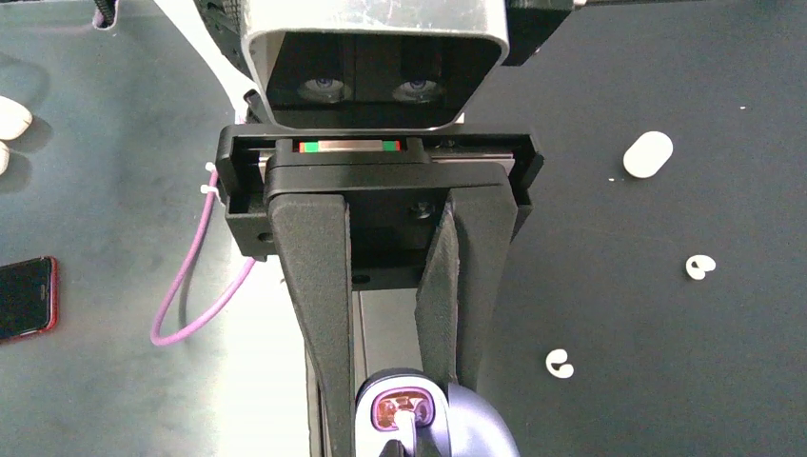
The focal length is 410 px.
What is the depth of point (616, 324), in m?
0.428
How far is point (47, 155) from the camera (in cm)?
46.1
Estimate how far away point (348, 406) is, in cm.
11.6
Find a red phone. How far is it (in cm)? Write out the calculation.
Location: (26, 276)
Edge pixels: (28, 260), (28, 334)
Apparent size = 334 - 260 = 74 px
Real size ~ 7.5 cm
Depth = focal length * real size / apparent size = 410 * 7.5 / 74 = 41.6 cm
